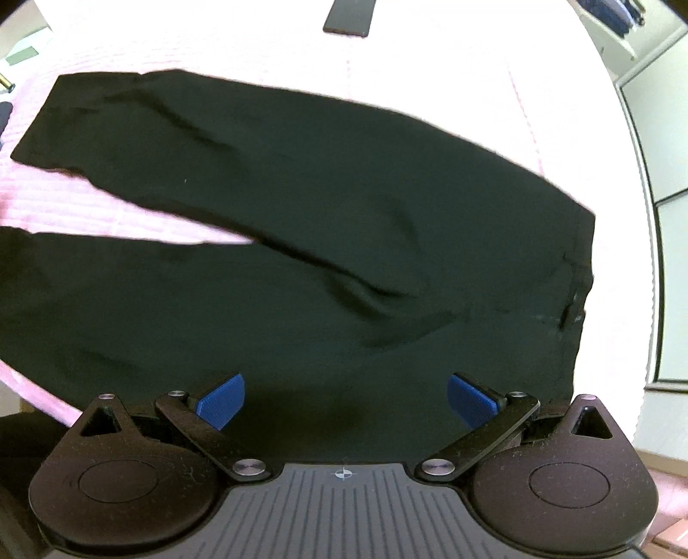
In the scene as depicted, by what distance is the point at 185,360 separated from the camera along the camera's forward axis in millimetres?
325

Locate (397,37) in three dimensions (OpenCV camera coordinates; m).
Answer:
(0.113, -0.490, 0.456)

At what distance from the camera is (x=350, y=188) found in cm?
37.8

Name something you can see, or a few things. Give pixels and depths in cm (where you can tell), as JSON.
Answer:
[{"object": "wardrobe", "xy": [662, 128]}, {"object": "trousers", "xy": [326, 224], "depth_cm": 36.7}]

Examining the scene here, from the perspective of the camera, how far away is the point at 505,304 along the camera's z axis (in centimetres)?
36.9

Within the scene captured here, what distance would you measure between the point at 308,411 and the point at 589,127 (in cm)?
79.2

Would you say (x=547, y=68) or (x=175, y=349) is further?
(x=547, y=68)

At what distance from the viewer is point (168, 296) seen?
1.113 ft

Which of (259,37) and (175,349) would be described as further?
(259,37)

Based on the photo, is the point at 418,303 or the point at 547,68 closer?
the point at 418,303

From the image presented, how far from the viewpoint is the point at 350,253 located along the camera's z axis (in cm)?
36.2

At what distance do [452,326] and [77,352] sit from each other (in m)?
0.475

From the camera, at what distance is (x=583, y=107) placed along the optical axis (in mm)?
490

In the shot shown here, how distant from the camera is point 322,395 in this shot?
0.330m

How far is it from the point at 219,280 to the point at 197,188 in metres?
0.125

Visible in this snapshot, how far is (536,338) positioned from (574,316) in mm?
87

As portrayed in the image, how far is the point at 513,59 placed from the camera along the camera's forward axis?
19.15 inches

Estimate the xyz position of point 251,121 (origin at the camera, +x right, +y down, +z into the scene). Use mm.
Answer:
(-119, -241, 387)
